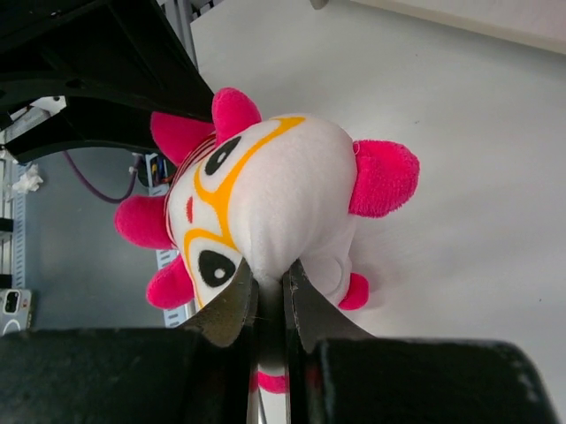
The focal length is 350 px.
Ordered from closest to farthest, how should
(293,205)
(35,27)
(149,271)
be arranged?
(293,205) < (35,27) < (149,271)

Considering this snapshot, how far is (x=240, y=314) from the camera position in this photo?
0.084 m

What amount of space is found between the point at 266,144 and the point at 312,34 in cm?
41.8

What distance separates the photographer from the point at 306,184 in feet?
0.422

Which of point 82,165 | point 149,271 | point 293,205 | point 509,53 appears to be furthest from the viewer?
point 82,165

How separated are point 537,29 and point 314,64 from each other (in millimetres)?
254

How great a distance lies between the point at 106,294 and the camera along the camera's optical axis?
0.565m

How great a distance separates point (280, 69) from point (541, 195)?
1.179 feet

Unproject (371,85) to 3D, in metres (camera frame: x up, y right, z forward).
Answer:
(0.162, 0.111, 0.430)

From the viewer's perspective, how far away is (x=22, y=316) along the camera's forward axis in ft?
2.050

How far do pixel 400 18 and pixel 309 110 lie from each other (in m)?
0.158

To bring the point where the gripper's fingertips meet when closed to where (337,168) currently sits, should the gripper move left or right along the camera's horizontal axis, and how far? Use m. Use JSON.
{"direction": "right", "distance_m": 0.025}

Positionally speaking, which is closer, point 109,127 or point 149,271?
point 109,127

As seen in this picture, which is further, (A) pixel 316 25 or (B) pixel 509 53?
(A) pixel 316 25

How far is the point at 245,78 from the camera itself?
52.5cm

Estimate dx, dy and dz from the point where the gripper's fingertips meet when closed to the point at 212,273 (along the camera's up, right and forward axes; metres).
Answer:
(-0.006, -0.028, 0.008)

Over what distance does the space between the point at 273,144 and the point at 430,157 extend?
0.981 ft

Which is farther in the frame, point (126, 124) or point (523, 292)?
point (523, 292)

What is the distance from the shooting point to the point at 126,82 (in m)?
0.188

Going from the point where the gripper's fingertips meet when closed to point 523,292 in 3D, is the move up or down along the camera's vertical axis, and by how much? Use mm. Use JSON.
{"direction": "down", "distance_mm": 53}

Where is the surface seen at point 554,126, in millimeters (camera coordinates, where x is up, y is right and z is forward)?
(86, 266, 335)

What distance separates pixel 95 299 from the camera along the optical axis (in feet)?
1.883

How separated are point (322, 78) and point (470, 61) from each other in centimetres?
17.7

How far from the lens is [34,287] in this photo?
65.3cm

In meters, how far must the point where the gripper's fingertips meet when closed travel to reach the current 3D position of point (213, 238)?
0.028

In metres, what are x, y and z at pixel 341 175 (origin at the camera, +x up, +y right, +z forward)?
(0.016, 0.023, 0.137)

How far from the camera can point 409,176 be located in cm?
13.9
